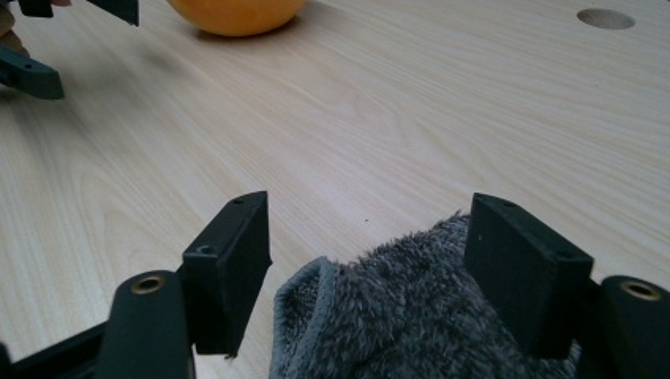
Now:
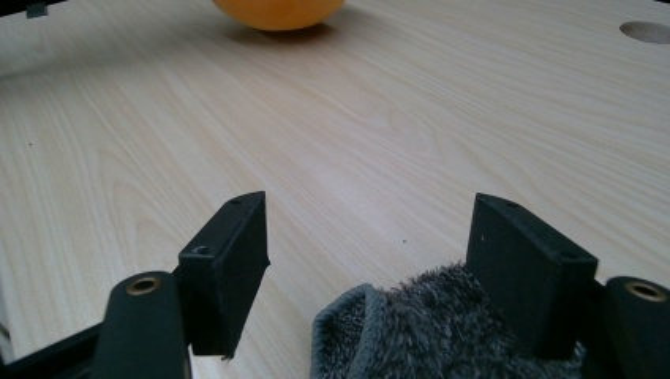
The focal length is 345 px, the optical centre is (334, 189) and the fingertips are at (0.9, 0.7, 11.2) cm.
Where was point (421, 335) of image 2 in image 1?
[373, 302]
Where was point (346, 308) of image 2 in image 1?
[305, 282]
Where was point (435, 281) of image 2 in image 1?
[389, 253]
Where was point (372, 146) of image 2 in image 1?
[337, 132]
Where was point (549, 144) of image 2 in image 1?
[508, 126]
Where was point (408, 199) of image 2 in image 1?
[371, 181]
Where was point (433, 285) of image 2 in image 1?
[388, 256]
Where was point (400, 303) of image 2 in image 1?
[354, 274]
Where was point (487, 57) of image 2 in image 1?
[449, 44]
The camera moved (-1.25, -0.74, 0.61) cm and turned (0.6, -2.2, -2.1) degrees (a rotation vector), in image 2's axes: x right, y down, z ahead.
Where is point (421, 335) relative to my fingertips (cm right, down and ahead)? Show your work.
Same point in image 1: (373, 302)
Lens distortion: small
With the camera's turn undone = (373, 302) rotated by (-0.6, 2.2, 2.1) degrees = (382, 308)
Disparity in x = 382 - 421 = -39 px
Pixels from centre = 382 - 334 = 48 px
Depth = (focal length * move right - pixels from centre * move ahead) / disparity = (345 * (-1.25) - 48 * 0.61) / (-39) = (-431.25 - 29.28) / (-39) = -460.53 / (-39) = 11.8 cm
Right of the camera = (x - centre x) * depth / focal length = (421 - 334) * 11.8 / 345 = 3.0 cm
Down from the camera = (y - centre y) * depth / focal length = (335 - 189) * 11.8 / 345 = 5.0 cm
Offset = (right, down, depth) - fingertips = (3.0, 5.0, 11.8) - (0.9, 0.7, 11.2) = (2.1, 4.3, 0.6) cm
Is that point where the fingertips would close? no
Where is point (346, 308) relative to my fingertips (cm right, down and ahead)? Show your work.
Same point in image 1: (305, 282)
Lens distortion: small
With the camera's turn undone = (305, 282) rotated by (-0.6, 2.2, 2.1) degrees = (315, 285)
Disparity in x = 315 - 346 = -31 px
Pixels from centre = 315 - 334 = -19 px
Depth = (focal length * move right - pixels from centre * move ahead) / disparity = (345 * (-1.25) - (-19) * 0.61) / (-31) = (-431.25 - (-11.59)) / (-31) = -419.66 / (-31) = 13.5 cm
Right of the camera = (x - centre x) * depth / focal length = (346 - 334) * 13.5 / 345 = 0.5 cm
Down from the camera = (y - centre y) * depth / focal length = (308 - 189) * 13.5 / 345 = 4.7 cm
Offset = (right, down, depth) - fingertips = (0.5, 4.7, 13.5) - (0.9, 0.7, 11.2) = (-0.4, 4.0, 2.3) cm
Is that point where the fingertips would close? no
